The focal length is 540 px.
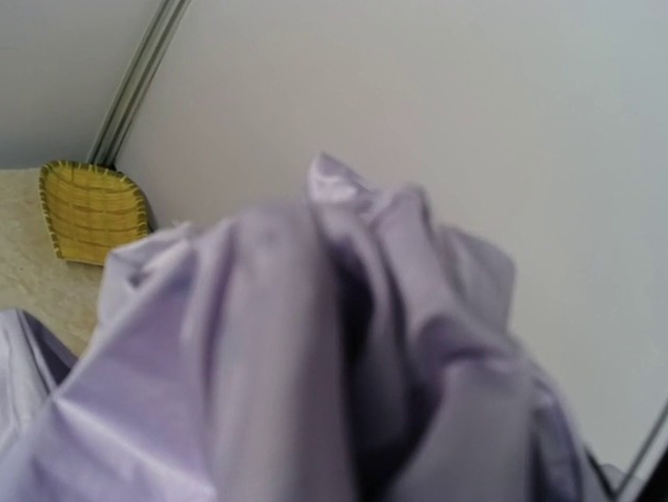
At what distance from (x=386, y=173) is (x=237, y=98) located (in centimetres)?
26.3

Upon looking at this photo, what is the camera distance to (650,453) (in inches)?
19.10

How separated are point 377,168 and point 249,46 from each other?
0.270 m

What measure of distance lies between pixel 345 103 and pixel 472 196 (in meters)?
0.197

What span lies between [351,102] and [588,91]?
0.906 feet

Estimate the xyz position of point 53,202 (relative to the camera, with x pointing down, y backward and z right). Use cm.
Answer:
(-7.1, -72.8, -41.1)

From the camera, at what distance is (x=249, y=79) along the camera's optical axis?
2.382 feet

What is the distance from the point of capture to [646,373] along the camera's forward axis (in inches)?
19.06

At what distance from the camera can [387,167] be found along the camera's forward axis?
0.623 m

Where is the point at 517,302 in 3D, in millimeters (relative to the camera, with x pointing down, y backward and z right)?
(55, -553, 195)

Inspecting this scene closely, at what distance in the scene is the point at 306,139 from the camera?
68.3 centimetres

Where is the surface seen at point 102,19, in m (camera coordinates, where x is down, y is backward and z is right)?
(-0.345, -0.723, -0.344)

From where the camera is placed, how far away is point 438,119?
58.3cm

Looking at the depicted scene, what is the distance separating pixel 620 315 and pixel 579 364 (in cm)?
6.7

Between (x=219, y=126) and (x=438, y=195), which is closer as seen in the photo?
(x=438, y=195)

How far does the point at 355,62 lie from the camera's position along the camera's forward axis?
2.077 feet

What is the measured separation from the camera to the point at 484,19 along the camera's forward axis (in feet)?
1.775

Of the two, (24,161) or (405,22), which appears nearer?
(405,22)

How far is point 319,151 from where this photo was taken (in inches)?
26.51

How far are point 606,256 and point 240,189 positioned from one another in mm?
486
